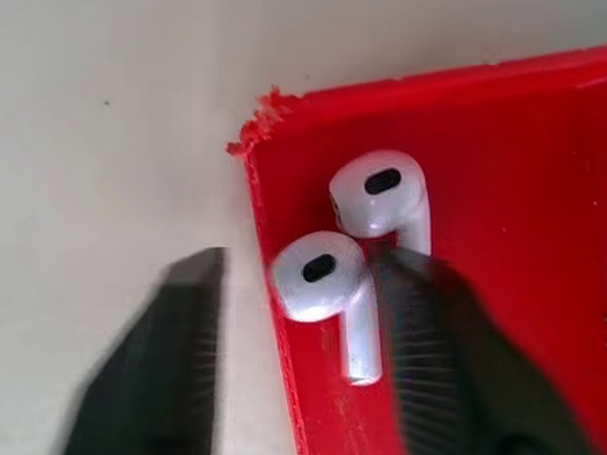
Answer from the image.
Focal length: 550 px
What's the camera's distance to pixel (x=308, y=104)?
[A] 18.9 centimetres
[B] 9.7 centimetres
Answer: B
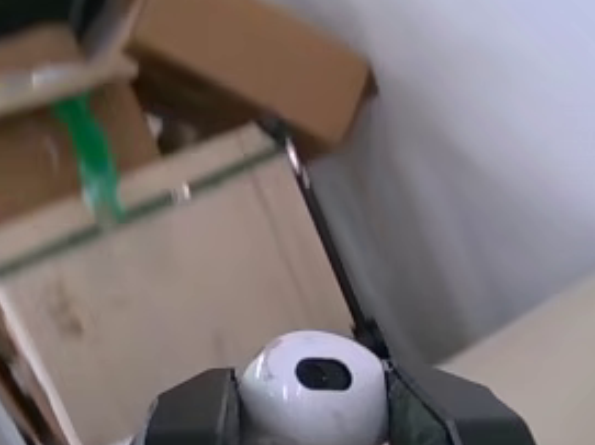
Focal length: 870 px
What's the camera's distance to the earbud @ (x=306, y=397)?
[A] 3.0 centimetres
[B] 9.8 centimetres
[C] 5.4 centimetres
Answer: B
